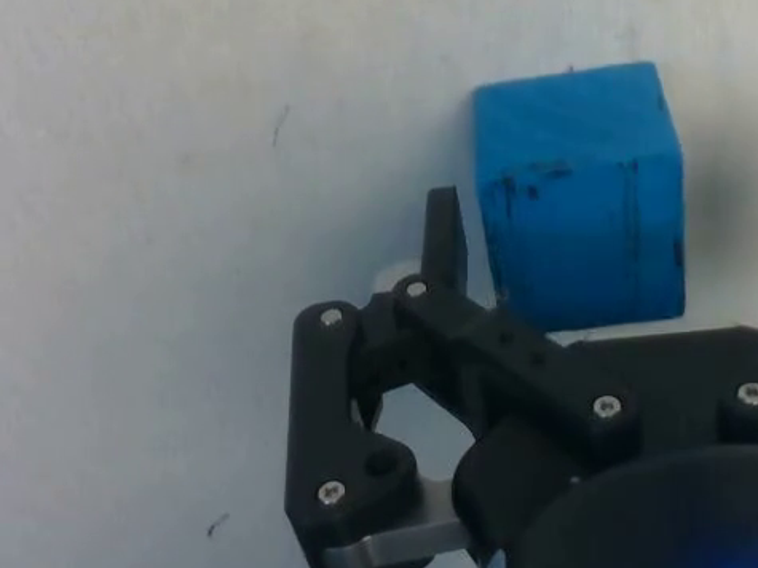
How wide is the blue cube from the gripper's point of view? I'd say 4.8 cm.
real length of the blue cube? 6.8 cm, roughly.
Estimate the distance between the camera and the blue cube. It's about 22.8 cm away.
